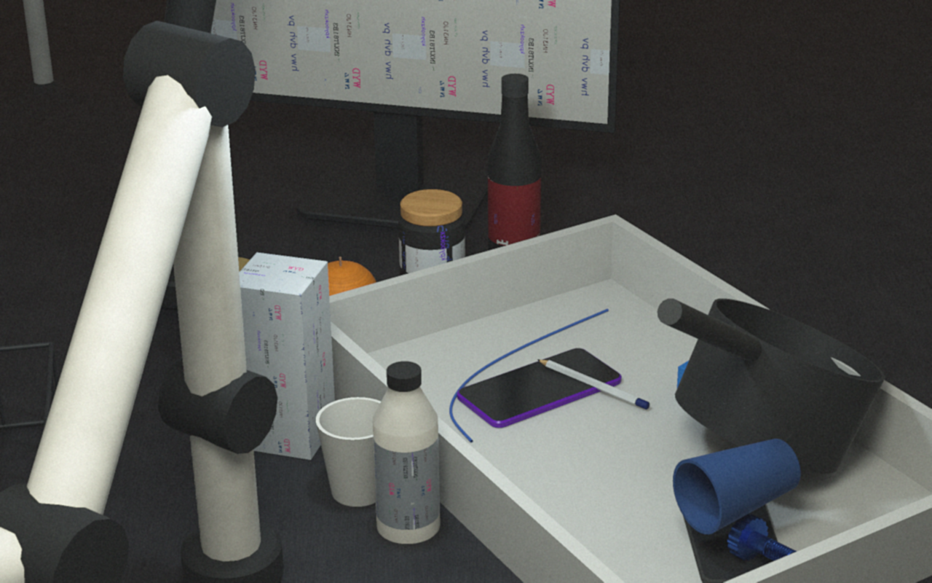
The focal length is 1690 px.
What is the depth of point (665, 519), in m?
1.518
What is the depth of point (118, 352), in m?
1.102
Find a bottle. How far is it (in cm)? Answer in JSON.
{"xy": [513, 170], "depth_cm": 187.7}
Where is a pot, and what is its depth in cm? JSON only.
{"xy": [772, 380], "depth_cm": 148.6}
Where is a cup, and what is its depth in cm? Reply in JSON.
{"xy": [733, 482], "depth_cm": 140.8}
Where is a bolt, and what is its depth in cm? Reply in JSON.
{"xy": [754, 540], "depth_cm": 143.2}
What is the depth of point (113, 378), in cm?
109.4
